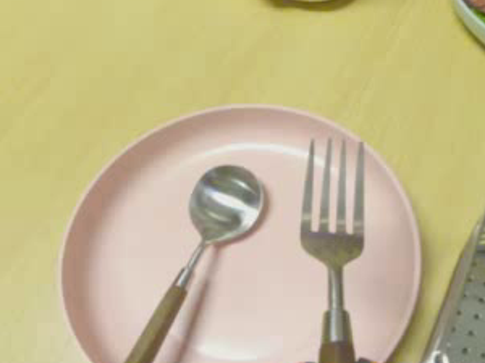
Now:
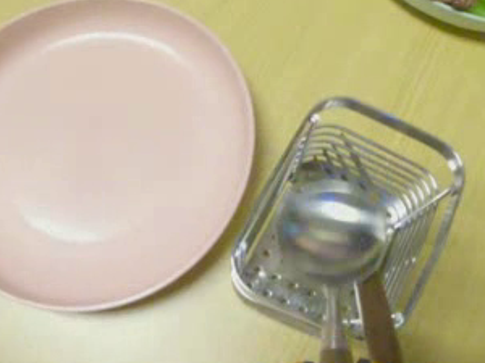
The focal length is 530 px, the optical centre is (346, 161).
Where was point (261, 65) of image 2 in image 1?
[400, 154]
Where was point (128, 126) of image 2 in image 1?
[279, 235]
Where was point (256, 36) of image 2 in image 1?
[388, 125]
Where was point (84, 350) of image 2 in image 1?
out of view
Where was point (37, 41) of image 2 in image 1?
[164, 157]
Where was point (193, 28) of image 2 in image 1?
[327, 126]
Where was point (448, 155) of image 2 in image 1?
out of view
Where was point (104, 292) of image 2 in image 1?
out of view
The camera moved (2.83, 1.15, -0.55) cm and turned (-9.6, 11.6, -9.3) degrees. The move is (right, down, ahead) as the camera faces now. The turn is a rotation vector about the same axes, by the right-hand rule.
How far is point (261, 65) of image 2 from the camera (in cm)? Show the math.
In image 1: (400, 154)
Lens distortion: too large to triangulate
Estimated depth ~ 34.6 cm
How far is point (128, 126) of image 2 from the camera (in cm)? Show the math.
In image 1: (279, 235)
Lens distortion: too large to triangulate
Estimated depth ~ 30.2 cm
